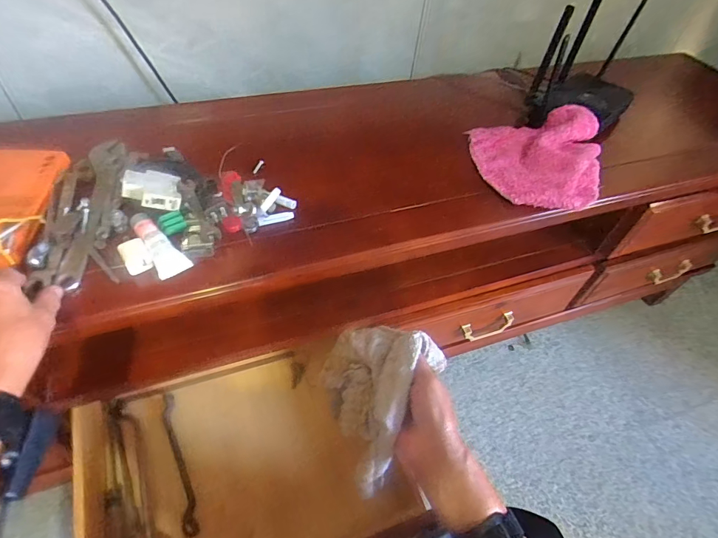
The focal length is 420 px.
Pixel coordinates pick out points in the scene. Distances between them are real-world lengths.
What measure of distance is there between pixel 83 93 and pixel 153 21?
189mm

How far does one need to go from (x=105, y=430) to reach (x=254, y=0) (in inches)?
31.07

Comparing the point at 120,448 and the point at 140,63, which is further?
the point at 140,63

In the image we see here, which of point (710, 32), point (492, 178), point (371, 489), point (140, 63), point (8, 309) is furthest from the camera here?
point (710, 32)

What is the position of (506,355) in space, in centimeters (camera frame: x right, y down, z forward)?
(38.2, 22.3, 107.7)

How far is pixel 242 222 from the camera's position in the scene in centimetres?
53.1

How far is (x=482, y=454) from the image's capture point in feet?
3.041

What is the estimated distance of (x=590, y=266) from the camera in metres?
0.816

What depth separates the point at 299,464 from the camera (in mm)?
660

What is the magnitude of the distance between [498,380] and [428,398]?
693 millimetres

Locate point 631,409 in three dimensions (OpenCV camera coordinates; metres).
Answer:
(0.684, 0.353, 1.041)

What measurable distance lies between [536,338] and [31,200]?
1.109 m

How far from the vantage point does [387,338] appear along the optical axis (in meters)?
0.469

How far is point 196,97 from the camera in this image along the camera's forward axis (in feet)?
2.711

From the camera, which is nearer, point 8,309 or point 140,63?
point 8,309

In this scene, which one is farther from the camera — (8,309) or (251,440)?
(251,440)

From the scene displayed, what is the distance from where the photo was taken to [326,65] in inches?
34.61

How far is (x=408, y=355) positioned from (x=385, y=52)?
2.371 ft

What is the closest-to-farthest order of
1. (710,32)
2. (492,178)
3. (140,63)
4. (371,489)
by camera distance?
(371,489) < (492,178) < (140,63) < (710,32)

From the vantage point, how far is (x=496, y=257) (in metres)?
0.849

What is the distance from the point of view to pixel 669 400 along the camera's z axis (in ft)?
3.518

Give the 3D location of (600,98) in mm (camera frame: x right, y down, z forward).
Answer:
(457, -322, 785)

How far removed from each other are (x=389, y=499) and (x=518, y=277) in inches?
20.72
